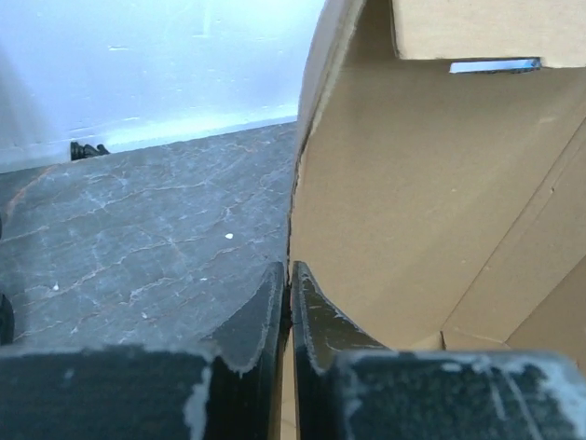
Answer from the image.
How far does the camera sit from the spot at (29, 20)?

34.5 cm from the camera.

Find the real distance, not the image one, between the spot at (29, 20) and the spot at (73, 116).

Just about 10.4 cm.

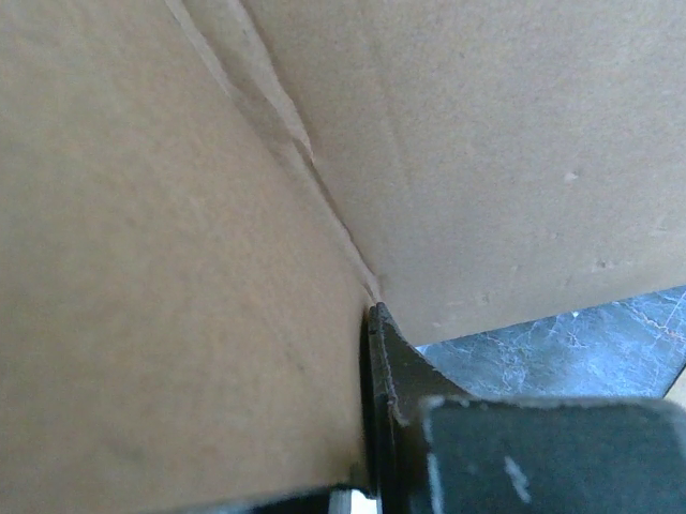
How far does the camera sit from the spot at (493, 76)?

10.4 cm from the camera.

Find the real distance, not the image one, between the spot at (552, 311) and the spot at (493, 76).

Just about 13.8 cm.

